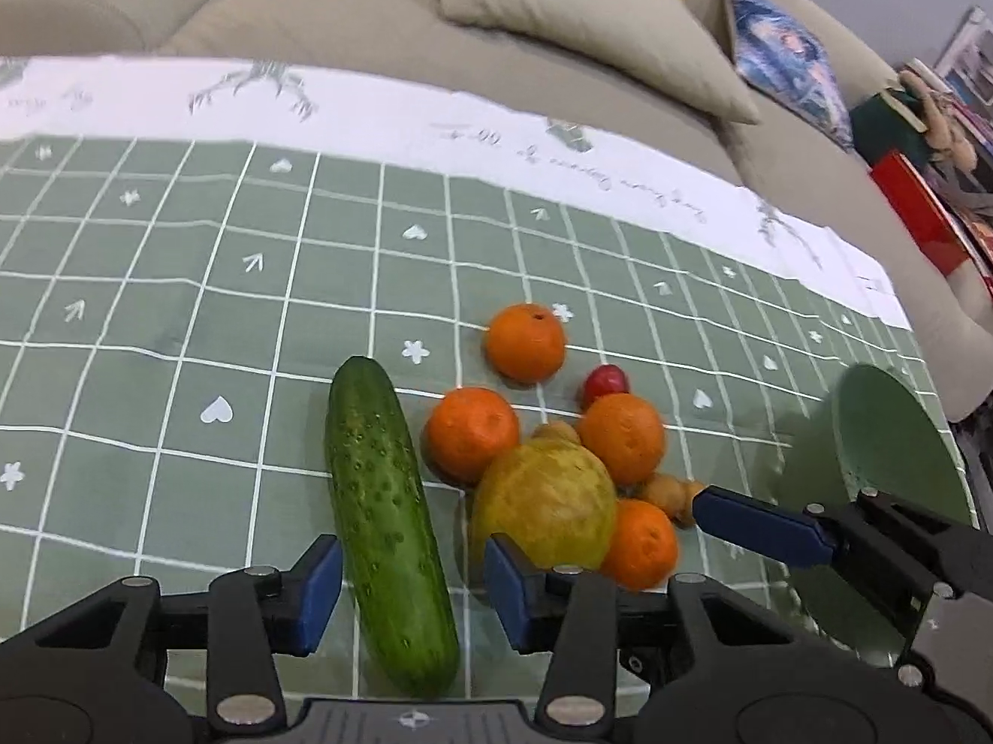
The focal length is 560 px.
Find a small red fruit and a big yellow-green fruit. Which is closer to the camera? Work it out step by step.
Small red fruit: at (608, 378), depth ≈ 29.0 cm
Big yellow-green fruit: at (545, 493), depth ≈ 20.6 cm
Depths: 20.6 < 29.0
Answer: big yellow-green fruit
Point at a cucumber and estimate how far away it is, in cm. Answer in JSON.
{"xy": [382, 520], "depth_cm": 21.1}
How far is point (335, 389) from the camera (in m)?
0.249
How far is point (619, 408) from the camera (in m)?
0.263
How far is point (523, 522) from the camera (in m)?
0.204
